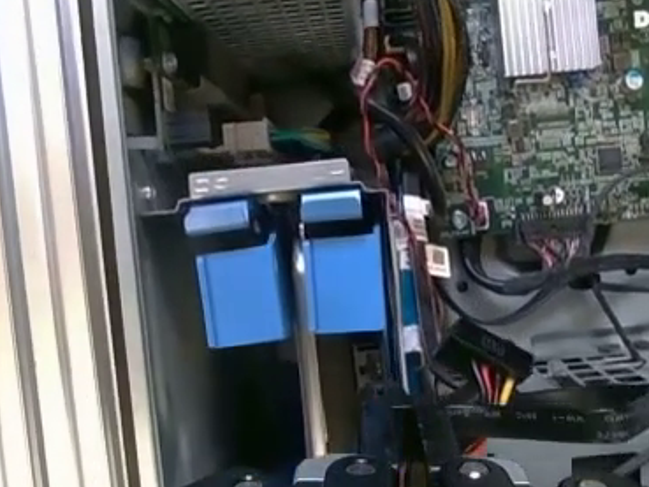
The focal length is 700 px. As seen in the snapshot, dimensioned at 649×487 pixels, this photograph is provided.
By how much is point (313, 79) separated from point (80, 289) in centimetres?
15.7

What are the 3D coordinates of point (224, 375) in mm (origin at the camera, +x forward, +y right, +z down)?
(269, -38, 50)

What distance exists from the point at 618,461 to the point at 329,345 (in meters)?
0.123

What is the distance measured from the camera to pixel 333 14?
0.745 feet

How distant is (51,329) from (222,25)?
201mm

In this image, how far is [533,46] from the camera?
0.311m

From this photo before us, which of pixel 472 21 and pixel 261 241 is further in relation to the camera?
pixel 472 21

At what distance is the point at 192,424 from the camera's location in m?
0.233

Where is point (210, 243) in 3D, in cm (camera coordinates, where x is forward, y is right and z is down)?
(19.7, -3.2, 0.0)

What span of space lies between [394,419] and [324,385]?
0.057 metres

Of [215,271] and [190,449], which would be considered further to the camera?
[190,449]

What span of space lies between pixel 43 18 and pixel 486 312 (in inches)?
10.42

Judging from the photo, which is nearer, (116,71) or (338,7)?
(116,71)

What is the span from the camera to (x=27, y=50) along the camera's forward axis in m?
0.351

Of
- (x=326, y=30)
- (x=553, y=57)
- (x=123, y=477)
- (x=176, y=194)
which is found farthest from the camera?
(x=123, y=477)

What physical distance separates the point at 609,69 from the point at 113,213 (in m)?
0.242

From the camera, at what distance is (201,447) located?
240 mm

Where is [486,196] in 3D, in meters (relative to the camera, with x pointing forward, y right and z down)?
(0.322, 0.075, -0.022)

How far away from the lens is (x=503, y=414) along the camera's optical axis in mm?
164

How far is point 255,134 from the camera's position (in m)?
0.243

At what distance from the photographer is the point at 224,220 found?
0.187m

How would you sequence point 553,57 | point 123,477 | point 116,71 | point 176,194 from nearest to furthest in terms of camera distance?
point 116,71, point 176,194, point 553,57, point 123,477

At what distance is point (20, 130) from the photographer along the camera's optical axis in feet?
1.156
